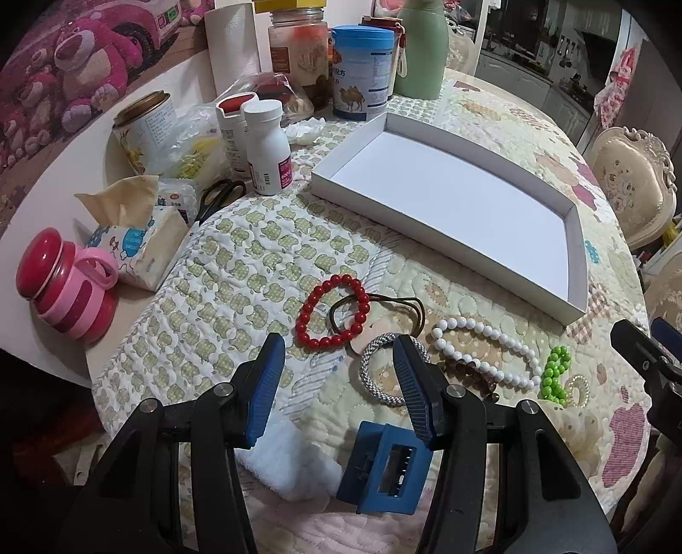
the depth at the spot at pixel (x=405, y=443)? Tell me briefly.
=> Approximately 145 millimeters.
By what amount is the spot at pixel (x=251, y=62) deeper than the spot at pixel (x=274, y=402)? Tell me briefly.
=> Roughly 127 millimeters.
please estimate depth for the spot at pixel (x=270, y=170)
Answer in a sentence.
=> That's 265 millimeters.
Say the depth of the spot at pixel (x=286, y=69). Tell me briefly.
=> Roughly 346 millimeters.
